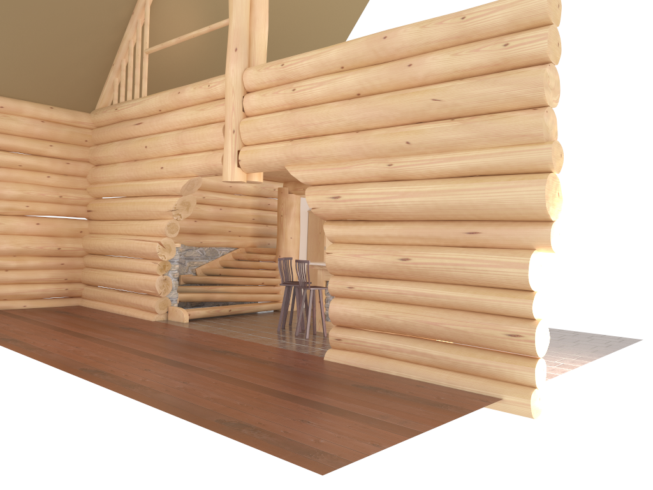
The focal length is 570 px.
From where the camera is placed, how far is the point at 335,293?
25.9 feet

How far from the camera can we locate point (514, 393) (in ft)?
19.9

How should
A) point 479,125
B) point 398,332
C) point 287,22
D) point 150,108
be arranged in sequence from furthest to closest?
point 287,22
point 150,108
point 398,332
point 479,125

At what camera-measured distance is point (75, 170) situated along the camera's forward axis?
1264cm

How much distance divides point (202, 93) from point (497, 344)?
22.3 feet

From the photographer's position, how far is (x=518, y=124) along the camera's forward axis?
618 cm

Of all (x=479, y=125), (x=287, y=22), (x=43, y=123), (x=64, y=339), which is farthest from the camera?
(x=287, y=22)

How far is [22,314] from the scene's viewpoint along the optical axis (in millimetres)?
11111

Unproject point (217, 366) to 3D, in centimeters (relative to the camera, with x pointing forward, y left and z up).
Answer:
(721, 139, -155)

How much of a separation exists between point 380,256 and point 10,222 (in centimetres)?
856

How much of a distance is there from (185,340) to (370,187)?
3909 millimetres

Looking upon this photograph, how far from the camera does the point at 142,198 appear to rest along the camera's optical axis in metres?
11.6

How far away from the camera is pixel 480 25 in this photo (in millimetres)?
6578

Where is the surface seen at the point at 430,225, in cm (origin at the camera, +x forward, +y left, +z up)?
(702, -129, 24)

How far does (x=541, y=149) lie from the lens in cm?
605

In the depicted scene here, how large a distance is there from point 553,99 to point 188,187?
6.63 m

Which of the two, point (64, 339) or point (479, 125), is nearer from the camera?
point (479, 125)

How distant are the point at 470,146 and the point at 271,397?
3.63 metres

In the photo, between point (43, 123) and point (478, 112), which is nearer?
point (478, 112)

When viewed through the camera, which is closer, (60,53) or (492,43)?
(492,43)

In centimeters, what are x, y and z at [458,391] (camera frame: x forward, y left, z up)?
(639, -149, -165)

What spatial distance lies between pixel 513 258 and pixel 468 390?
5.20ft

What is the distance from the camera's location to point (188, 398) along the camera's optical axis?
5721mm
